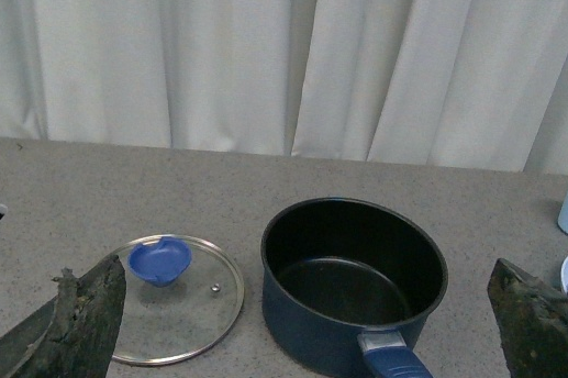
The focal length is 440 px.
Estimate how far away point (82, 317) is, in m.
0.077
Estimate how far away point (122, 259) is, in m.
0.481
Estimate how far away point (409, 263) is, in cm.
44.4
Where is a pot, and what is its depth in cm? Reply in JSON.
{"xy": [356, 278], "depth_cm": 48.4}
